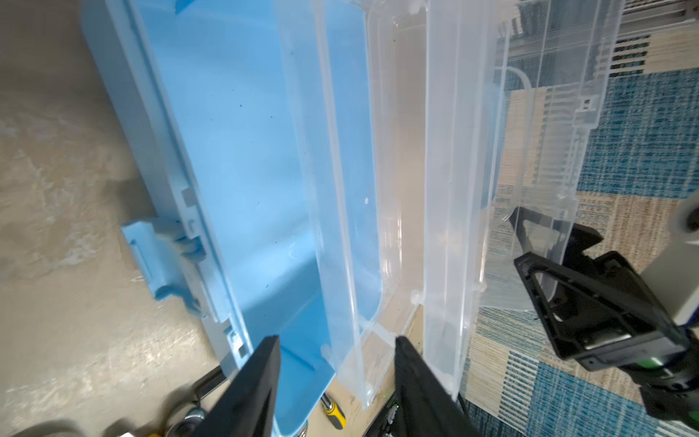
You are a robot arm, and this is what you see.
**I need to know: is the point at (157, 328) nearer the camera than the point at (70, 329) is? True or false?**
false

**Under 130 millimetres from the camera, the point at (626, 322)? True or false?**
false

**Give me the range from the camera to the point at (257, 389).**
69 millimetres

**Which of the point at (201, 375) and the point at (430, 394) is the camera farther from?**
the point at (201, 375)

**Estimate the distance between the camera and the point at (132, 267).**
154 millimetres

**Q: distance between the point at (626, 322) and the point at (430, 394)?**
202 millimetres

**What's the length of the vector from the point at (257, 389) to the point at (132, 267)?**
135 millimetres

